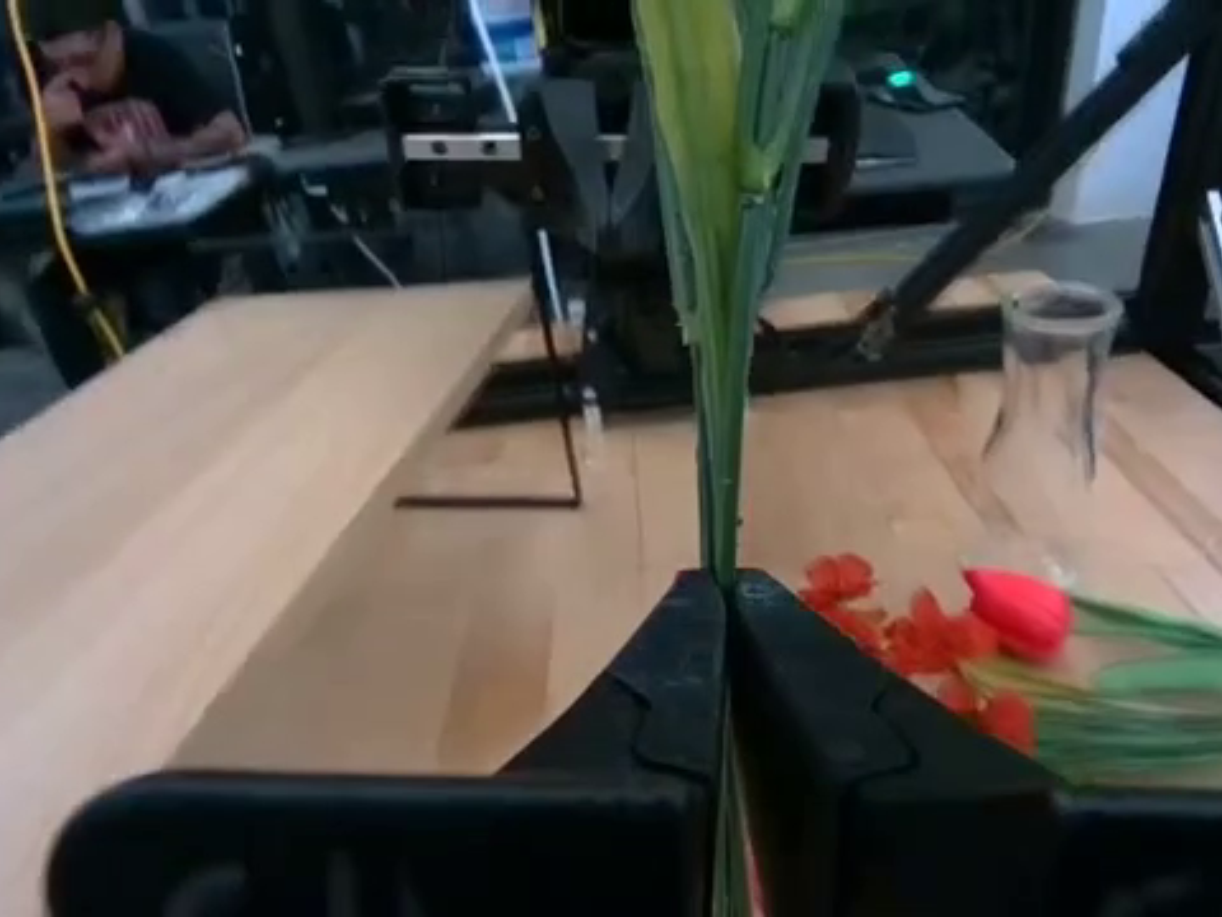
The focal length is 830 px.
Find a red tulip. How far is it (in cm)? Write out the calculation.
Position in the image: (1022, 602)
Edges: (1003, 645), (1026, 575)
Span in pixels = √((1026 − 1003)² + (645 − 575)²) = 74 px
Real span ≈ 3.3 cm
Depth = focal length × real span / span in pixels = 830 × 3.3 / 74 = 37.0 cm
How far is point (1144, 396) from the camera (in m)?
0.55
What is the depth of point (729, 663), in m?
0.09
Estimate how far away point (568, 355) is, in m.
0.66
